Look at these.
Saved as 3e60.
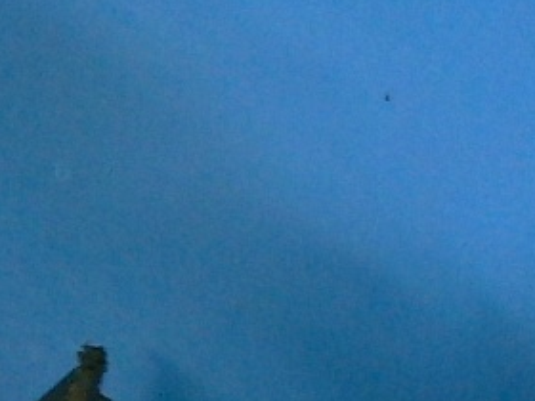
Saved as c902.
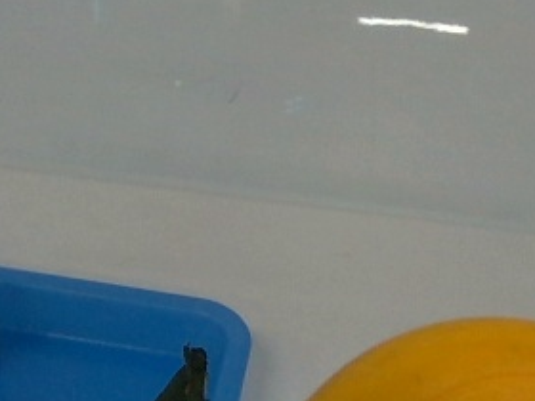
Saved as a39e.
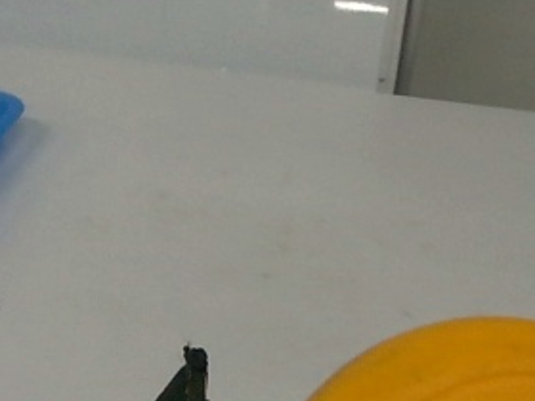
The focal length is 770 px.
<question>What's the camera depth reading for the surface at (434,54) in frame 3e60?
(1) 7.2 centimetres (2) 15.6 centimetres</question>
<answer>2</answer>
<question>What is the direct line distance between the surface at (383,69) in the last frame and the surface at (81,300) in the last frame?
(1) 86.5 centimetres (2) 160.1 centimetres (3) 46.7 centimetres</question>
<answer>3</answer>
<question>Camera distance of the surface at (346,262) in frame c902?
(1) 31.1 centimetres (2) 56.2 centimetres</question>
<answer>2</answer>
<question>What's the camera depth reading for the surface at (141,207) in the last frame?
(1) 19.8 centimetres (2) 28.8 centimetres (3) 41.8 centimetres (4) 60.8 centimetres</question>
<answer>4</answer>
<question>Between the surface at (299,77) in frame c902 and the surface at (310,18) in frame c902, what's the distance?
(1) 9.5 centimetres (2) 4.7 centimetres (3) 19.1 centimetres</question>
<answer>2</answer>
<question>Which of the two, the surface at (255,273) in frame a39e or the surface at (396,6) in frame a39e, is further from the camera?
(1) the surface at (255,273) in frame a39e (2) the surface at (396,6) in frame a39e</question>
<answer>2</answer>
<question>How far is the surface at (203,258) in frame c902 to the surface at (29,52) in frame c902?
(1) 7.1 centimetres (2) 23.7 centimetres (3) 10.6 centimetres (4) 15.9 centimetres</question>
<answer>2</answer>
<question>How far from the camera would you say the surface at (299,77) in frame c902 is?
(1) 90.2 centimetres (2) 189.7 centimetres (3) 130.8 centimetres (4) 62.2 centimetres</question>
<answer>4</answer>
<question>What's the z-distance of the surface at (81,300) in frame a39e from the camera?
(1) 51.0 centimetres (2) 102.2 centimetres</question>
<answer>1</answer>
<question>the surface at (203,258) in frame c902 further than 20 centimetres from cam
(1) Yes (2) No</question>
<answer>1</answer>
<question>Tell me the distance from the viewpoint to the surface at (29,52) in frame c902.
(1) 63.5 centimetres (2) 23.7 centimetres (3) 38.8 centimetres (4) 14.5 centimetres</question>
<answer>1</answer>
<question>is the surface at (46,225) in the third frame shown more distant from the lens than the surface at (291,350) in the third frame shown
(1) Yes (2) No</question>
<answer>1</answer>
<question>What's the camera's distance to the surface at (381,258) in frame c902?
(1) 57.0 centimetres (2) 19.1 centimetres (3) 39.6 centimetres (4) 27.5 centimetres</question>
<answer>1</answer>
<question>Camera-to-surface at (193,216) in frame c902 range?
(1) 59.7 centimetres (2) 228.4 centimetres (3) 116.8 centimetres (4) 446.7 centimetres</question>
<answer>1</answer>
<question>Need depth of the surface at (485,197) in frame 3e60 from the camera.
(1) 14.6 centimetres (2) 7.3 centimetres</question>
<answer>1</answer>
